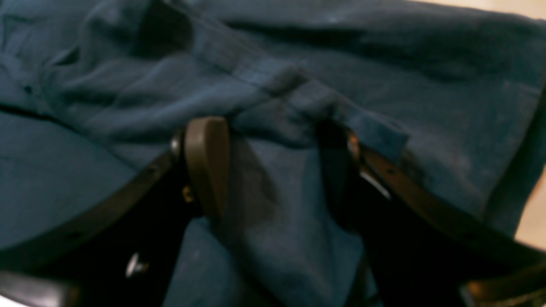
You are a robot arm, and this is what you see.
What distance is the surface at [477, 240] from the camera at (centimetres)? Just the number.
5.0
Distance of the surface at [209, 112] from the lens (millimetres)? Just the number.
116
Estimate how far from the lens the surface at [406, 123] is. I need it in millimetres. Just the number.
114
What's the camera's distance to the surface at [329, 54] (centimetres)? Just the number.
12.1
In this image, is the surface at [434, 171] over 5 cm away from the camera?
yes
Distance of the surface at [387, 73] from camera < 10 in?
yes
